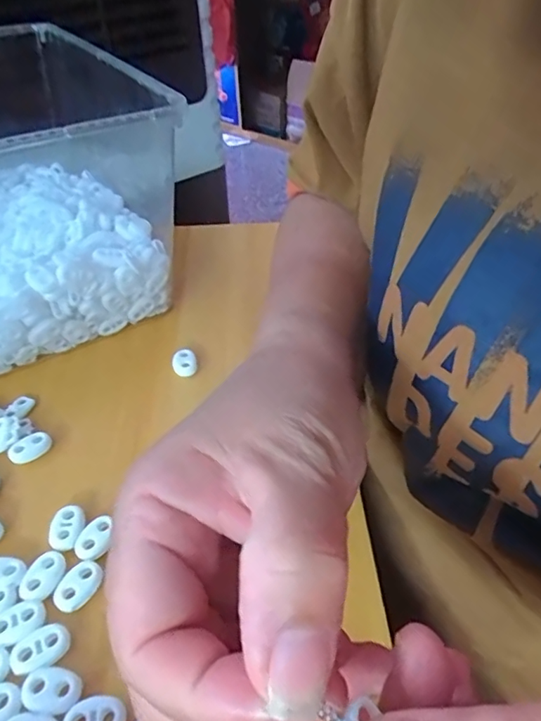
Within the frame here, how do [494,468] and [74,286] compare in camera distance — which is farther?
[74,286]

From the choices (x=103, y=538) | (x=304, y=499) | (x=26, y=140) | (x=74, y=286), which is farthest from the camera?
(x=26, y=140)

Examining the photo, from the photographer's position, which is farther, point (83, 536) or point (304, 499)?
point (83, 536)

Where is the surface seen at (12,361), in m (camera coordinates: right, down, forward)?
(-0.164, 0.001, 0.324)

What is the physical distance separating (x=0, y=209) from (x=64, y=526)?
0.967 feet

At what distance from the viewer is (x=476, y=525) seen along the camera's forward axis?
215 mm

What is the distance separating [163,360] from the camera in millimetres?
334

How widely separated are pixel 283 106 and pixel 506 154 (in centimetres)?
213.5

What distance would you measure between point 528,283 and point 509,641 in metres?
0.158

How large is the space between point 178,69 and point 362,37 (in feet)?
2.423

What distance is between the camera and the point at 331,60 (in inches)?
9.64

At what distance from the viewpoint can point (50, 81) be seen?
448 millimetres

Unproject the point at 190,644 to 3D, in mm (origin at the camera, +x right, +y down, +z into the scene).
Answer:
(-18, 63, 112)

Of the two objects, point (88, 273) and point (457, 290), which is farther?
point (88, 273)

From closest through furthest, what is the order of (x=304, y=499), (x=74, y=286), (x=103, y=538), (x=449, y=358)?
(x=304, y=499)
(x=449, y=358)
(x=103, y=538)
(x=74, y=286)

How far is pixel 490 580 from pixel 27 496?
228 millimetres

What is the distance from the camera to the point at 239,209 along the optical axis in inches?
67.27

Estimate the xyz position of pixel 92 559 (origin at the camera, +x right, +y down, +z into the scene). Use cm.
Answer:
(-8.2, 9.1, 23.3)

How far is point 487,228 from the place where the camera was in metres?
0.174

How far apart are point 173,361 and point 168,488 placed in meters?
0.204

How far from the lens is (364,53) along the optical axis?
236 millimetres

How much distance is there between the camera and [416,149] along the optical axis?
18.9 cm

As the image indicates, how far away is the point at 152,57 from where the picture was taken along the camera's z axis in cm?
80.2
